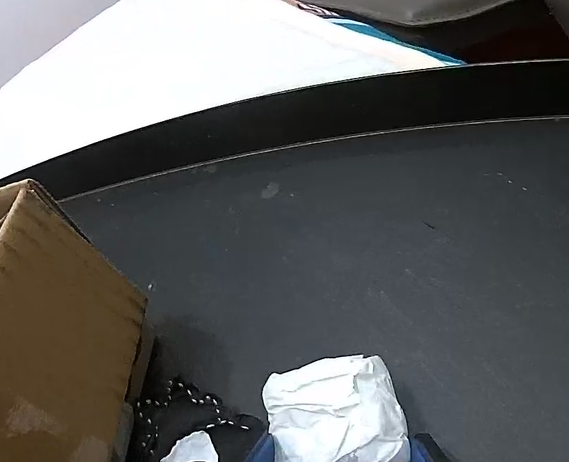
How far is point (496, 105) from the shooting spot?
9.48 inches

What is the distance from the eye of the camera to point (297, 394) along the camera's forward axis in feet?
0.454

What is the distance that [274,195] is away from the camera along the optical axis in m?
0.266

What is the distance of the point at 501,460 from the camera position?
14.6 cm

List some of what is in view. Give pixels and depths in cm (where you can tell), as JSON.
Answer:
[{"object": "dotted cord", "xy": [182, 416]}, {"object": "black tray", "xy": [398, 248], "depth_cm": 21.6}, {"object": "crumpled white wad", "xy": [335, 424], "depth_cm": 12.9}]

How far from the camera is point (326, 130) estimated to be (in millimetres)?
274

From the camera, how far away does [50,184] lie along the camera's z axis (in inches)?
13.41

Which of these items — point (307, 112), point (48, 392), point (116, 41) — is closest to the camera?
point (48, 392)

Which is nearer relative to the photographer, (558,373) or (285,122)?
(558,373)

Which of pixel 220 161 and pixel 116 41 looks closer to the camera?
pixel 220 161

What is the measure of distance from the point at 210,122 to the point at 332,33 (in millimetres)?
135

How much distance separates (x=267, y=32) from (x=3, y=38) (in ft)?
4.425

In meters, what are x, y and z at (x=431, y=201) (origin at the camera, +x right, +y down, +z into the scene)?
(0.065, -0.014, 0.227)

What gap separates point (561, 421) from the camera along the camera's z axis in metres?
0.146

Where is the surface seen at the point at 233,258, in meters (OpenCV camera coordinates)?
(-0.024, 0.013, 0.247)

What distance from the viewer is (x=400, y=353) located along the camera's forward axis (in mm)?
185

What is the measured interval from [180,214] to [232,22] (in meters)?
0.248

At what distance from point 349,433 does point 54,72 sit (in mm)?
607
